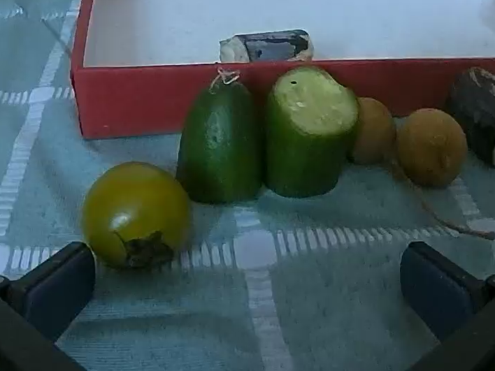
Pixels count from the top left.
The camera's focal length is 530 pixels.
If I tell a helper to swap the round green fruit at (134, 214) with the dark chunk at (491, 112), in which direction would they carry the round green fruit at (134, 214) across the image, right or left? right
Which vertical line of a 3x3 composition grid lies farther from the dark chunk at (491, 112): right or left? left
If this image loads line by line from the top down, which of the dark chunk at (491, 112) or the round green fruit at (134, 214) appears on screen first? the dark chunk
